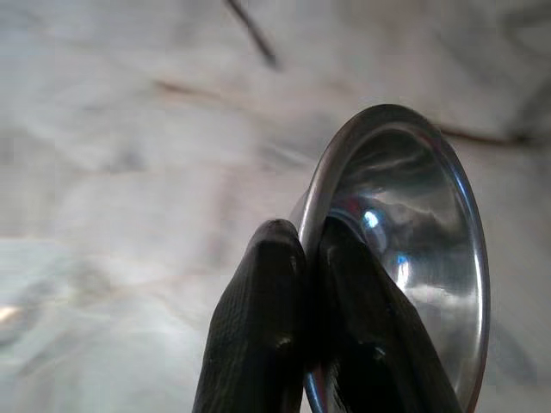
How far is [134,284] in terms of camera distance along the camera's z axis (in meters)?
0.795

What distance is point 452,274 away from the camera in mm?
165

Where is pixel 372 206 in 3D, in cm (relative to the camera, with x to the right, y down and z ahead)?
(4.2, 0.0, 15.6)

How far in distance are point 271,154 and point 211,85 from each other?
27.2 centimetres

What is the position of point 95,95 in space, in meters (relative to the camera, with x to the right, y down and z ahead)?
(-0.515, -0.310, 0.968)

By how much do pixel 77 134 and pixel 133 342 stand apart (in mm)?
566

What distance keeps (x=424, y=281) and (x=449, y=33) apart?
934 millimetres

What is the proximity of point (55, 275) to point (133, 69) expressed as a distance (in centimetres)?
59.3

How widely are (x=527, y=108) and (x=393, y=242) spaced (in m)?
0.865

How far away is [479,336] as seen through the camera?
0.155 meters

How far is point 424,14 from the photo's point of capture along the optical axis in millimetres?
910

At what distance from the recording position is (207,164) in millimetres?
841

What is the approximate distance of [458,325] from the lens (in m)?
0.158

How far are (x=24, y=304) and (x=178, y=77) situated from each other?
2.250 feet

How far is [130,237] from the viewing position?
0.818 m

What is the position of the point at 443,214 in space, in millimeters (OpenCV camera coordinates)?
(78, 4, 163)

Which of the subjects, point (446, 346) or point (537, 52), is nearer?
point (446, 346)

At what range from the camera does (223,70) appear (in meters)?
0.932

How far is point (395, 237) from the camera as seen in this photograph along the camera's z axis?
16.7 centimetres

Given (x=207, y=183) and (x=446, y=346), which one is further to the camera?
(x=207, y=183)

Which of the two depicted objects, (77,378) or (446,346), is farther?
(77,378)
